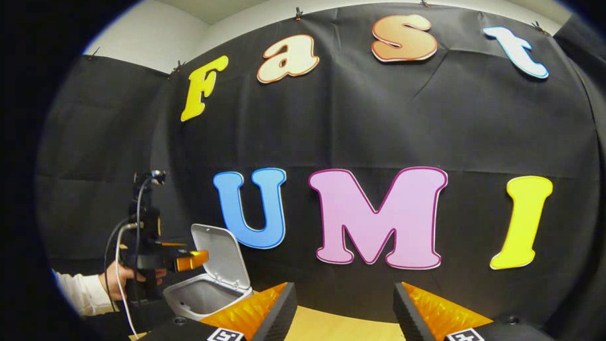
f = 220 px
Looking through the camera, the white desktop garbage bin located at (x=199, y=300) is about 49.7 cm away.
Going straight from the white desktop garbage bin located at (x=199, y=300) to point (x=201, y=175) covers 55.1 cm.
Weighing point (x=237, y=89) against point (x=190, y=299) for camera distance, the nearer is point (x=190, y=299).
